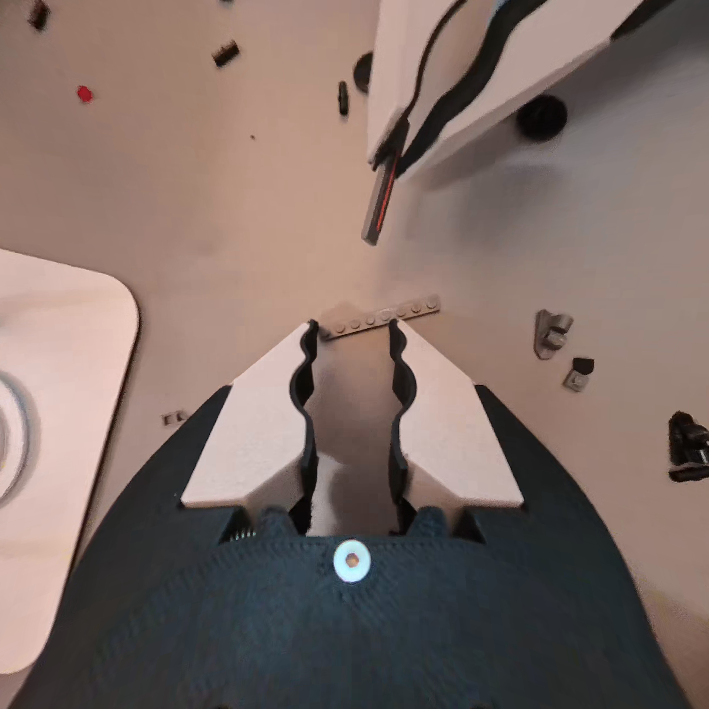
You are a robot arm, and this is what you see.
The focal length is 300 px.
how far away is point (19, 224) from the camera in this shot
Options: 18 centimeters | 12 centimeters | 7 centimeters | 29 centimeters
18 centimeters
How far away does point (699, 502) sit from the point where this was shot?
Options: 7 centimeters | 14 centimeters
14 centimeters
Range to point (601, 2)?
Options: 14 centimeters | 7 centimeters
7 centimeters
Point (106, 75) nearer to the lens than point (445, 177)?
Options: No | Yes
No
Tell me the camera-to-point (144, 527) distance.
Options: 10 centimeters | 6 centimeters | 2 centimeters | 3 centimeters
6 centimeters
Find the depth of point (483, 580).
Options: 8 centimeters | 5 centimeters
5 centimeters
